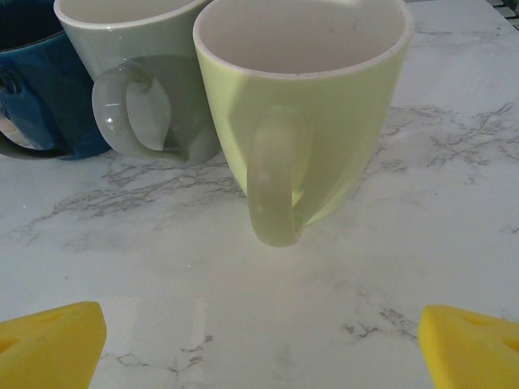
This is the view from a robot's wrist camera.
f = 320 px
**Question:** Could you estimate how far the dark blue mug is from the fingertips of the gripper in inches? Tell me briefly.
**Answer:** It measures 6.9 in.

